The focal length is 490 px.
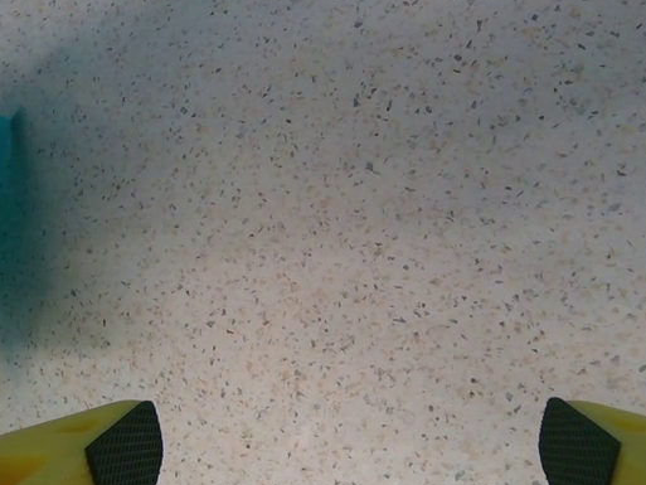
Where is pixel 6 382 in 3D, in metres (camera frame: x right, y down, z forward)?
(-0.193, 0.086, 0.307)

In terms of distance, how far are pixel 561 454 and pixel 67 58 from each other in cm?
33.3

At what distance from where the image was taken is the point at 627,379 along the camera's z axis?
17.2 cm

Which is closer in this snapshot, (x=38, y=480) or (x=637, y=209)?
(x=38, y=480)

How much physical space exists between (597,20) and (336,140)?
115 millimetres

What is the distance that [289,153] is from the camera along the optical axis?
0.777 ft

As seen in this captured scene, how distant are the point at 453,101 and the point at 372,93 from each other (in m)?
0.037

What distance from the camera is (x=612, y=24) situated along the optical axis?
18.3 cm

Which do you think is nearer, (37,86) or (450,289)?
(450,289)

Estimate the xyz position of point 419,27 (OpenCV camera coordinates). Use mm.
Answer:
(43, -95, 214)

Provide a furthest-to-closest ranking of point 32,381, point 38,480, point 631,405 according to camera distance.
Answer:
point 32,381 > point 631,405 > point 38,480

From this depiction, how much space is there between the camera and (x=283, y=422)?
0.228 metres

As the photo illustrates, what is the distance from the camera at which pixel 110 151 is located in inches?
11.25

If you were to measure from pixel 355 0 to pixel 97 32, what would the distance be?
16.5cm

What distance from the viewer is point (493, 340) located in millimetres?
193

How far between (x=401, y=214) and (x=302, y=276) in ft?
0.177

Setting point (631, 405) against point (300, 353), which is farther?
point (300, 353)

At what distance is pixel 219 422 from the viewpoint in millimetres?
242

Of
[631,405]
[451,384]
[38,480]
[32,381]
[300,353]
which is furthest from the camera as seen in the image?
[32,381]

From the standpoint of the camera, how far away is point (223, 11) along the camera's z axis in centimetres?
26.0

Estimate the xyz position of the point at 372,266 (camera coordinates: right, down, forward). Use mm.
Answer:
(22, 10, 216)

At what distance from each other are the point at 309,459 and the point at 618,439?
17.4cm

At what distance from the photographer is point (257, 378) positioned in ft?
0.772
